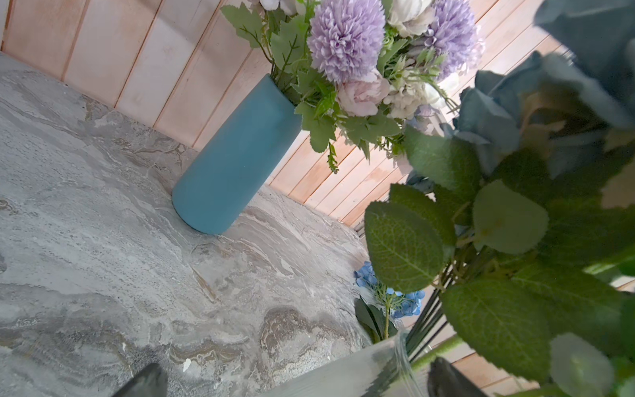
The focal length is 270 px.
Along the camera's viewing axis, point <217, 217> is 37.0 cm out.
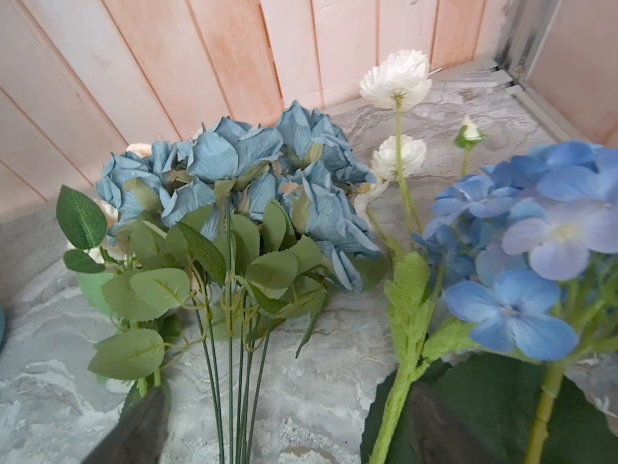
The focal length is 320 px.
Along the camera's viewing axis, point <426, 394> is 9.7 cm out.
